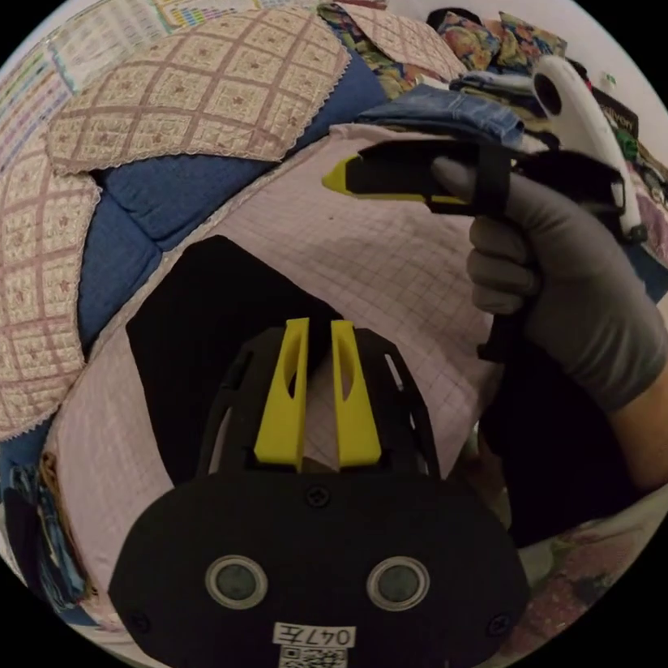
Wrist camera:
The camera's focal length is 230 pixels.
range the folded black t-shirt @ x=206, y=330 to the pink quilted cover @ x=383, y=267 ... 34.0 cm
range the spot at pixel x=155, y=204 to the spot at pixel x=185, y=323 ... 50.2 cm
range the spot at pixel x=373, y=135 to the spot at pixel x=269, y=232 ... 52.6 cm
range the spot at pixel x=123, y=279 to the spot at pixel x=162, y=328 ... 36.9 cm
foreground pick, the folded black t-shirt @ x=206, y=330 vs the spot at pixel x=211, y=208 ... The folded black t-shirt @ x=206, y=330
depth reading for the pink quilted cover @ x=383, y=267 ... 37.2 cm
lens-to-spot at pixel x=373, y=135 distance ... 59.1 cm
nearer the camera, the spot at pixel x=185, y=323 or the spot at pixel x=123, y=279 ... The spot at pixel x=185, y=323
